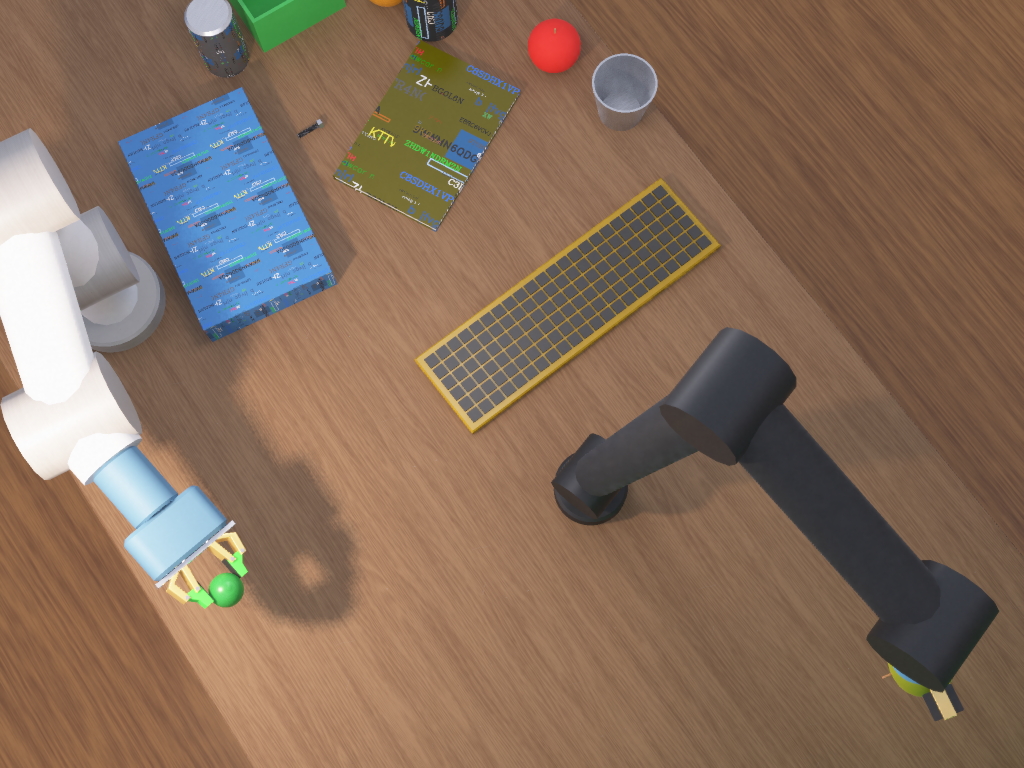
- the can @ column 217, row 36 camera range: 1.7 m.
- closer one (the cup @ column 623, row 90, the surface at column 769, row 442): The surface at column 769, row 442.
- distance from the box @ column 227, row 214 to the surface at column 359, row 470: 0.4 m.
- the surface at column 106, row 491 distance from lens: 1.4 m.
- the keyboard @ column 566, row 305 observed depth: 1.7 m.
- the surface at column 223, row 285 observed depth: 1.7 m.
- the box @ column 227, row 214 depth (from camera): 1.7 m.
- depth gap the surface at column 697, row 495 vs the surface at column 734, row 429: 0.7 m.
